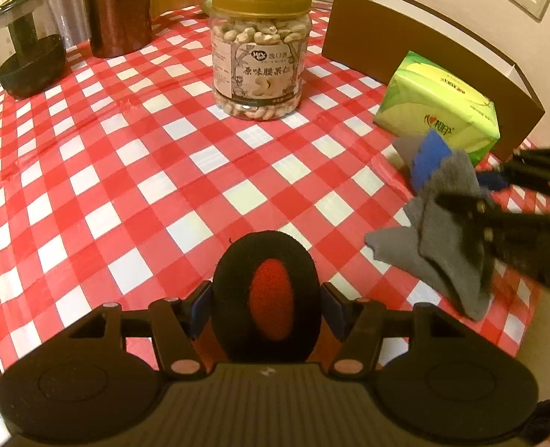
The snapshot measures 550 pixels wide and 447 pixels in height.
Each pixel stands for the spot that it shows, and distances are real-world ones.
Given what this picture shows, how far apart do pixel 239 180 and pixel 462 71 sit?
1.072 feet

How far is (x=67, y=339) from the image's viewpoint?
0.196 feet

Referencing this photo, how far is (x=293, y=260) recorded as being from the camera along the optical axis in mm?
158

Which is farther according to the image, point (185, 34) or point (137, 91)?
point (185, 34)

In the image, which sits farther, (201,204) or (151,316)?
(201,204)

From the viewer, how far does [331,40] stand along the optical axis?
1.126 ft

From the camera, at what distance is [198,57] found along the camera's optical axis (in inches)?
13.07

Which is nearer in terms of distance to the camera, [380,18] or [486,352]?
[486,352]

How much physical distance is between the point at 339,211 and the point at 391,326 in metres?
0.15

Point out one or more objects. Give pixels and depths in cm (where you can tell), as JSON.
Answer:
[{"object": "green-yellow tissue pack", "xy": [439, 103], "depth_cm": 22.4}, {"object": "brown open box", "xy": [404, 32], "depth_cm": 27.3}, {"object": "checked tablecloth", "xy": [133, 162], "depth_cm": 22.8}, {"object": "dark glass pot", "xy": [25, 54]}, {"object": "sock", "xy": [450, 222], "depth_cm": 19.2}, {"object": "brown canister", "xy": [120, 17], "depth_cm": 28.0}]

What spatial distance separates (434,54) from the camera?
273mm

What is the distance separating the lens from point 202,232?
0.20 m

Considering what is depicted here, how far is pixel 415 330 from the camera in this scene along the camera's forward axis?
0.07m

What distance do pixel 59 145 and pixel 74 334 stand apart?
26.3cm

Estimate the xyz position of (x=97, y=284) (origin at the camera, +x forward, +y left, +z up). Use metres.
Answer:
(0.168, 0.128, -0.045)

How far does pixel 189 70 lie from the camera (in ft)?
1.03

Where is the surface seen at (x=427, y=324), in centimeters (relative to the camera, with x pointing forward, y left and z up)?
(7.6, -4.9, -3.3)

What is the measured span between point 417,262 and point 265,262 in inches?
5.22
